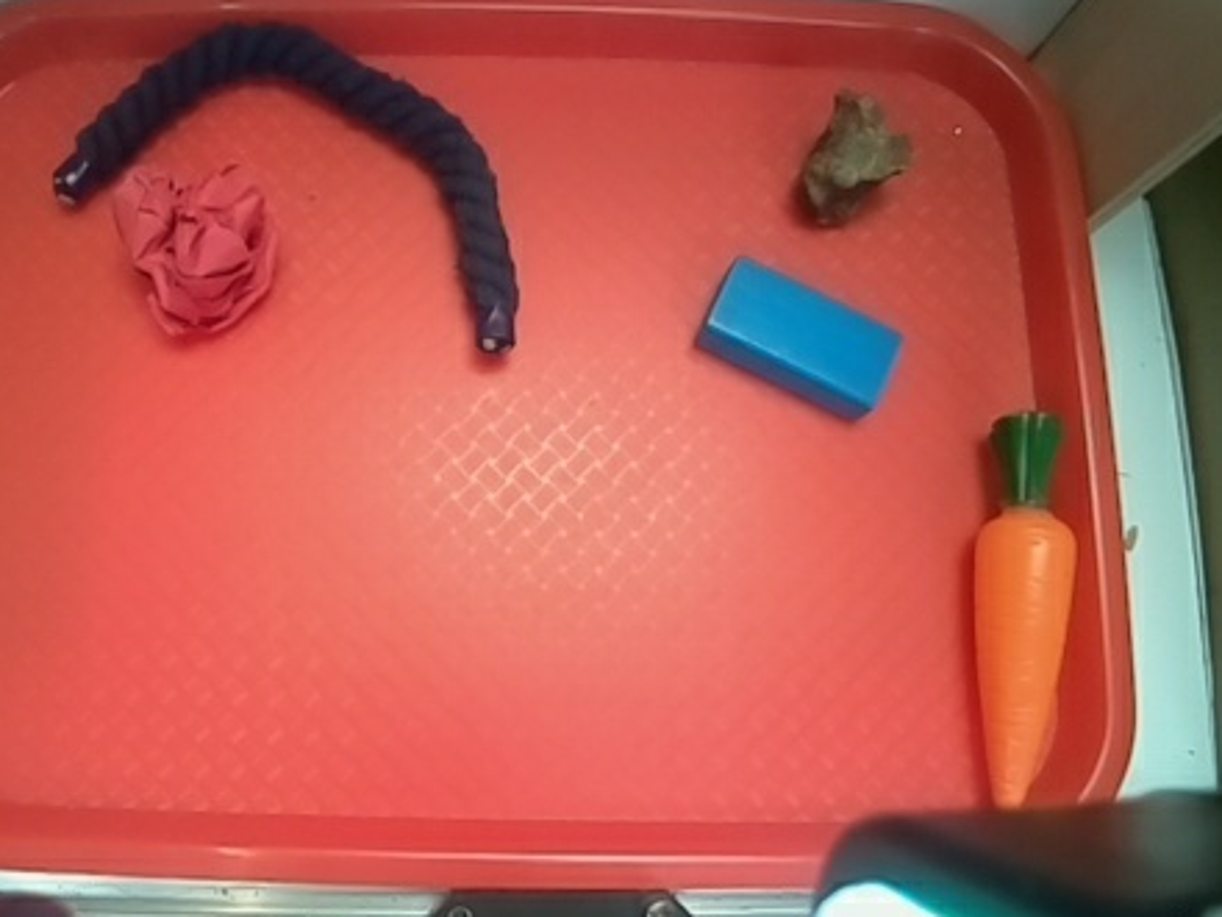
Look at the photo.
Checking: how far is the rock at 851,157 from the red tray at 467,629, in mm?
~199 mm
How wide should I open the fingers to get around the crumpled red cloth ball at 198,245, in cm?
~4.7 cm
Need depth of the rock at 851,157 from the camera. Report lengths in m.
~0.293 m
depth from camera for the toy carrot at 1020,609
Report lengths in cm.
~28.4 cm
